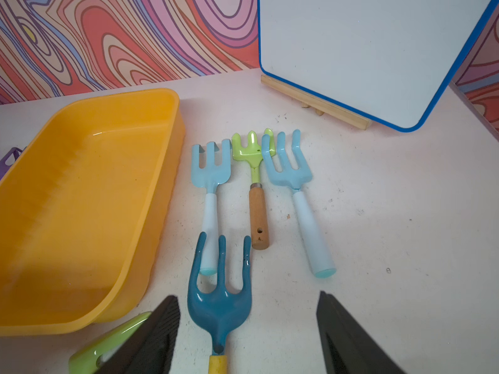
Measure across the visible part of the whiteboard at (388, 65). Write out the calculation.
Real span ≈ 29.8 cm
Opposite edges: (260, 65), (458, 65)
Span in pixels = 458 - 260 = 198 px
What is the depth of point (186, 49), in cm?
51.7
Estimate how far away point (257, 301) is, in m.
0.241
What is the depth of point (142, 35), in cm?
49.6
